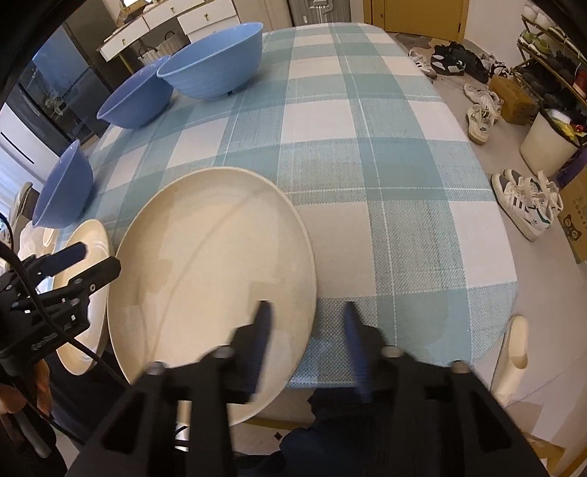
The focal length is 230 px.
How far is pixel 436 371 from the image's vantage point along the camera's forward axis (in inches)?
2.33

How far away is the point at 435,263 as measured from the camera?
160 millimetres

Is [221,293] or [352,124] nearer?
[221,293]

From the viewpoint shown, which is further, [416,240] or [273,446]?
[273,446]

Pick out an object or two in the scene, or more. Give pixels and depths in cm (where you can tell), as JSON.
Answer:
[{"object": "shoe rack", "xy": [554, 64]}, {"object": "white bin", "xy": [547, 140]}, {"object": "white dresser", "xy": [174, 18]}, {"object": "larger plate", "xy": [212, 262], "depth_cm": 18.0}]

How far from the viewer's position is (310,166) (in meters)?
0.220

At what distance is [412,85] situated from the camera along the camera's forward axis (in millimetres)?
252

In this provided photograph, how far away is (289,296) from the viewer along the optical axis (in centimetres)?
14.7

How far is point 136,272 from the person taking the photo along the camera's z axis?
184mm

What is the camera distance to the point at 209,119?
29.3 cm

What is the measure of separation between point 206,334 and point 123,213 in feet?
0.741

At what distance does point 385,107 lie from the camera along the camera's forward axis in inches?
9.40

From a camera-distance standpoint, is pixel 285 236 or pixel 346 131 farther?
pixel 346 131

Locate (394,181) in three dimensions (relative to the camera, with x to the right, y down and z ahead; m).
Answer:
(0.092, -0.053, 0.195)

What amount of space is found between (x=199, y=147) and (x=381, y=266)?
0.843 ft

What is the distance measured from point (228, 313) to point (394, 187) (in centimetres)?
17.5

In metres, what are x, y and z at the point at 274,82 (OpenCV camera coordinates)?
(-0.032, -0.241, 0.302)

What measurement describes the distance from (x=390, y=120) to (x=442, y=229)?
143 millimetres
